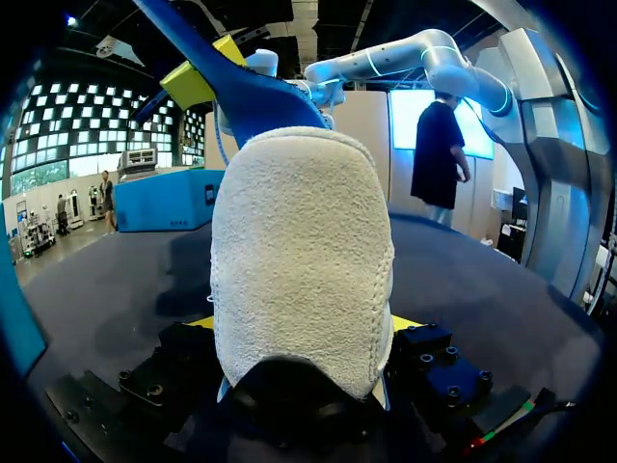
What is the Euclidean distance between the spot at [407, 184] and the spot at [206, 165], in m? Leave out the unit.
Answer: 2.62
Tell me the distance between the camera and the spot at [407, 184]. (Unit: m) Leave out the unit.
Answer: 2.04
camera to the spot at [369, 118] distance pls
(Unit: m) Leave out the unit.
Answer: 1.92
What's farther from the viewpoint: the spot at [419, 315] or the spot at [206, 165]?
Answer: spot at [206, 165]
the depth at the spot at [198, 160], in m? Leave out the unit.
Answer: 5.12
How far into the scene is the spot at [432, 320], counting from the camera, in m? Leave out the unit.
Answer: 0.14
